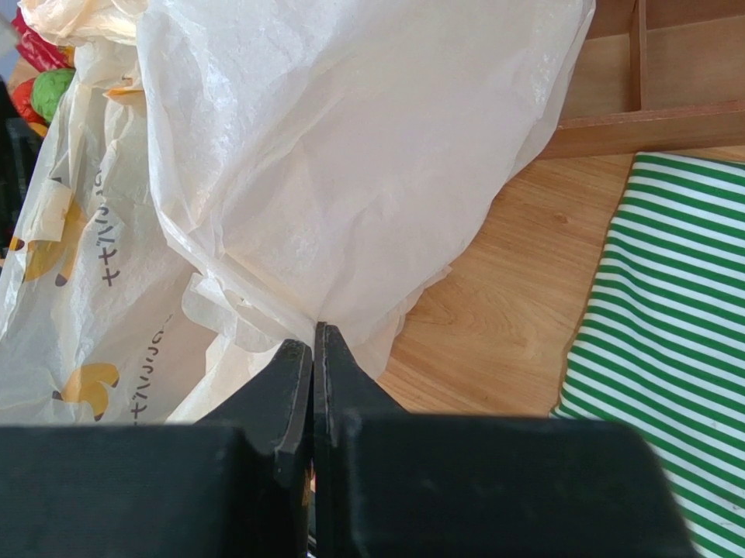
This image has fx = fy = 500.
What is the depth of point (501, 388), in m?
0.346
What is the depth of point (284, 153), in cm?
13.0
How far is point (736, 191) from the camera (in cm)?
30.3
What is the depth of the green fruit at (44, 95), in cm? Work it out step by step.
Actual size ≈ 4.7 cm
Opposite edges: (37, 112), (58, 69)
Size in pixels = √((58 − 37)² + (112 − 69)²) = 48 px
Depth = focal length × actual size ÷ size in pixels = 500 × 4.7 ÷ 48 = 49.0 cm
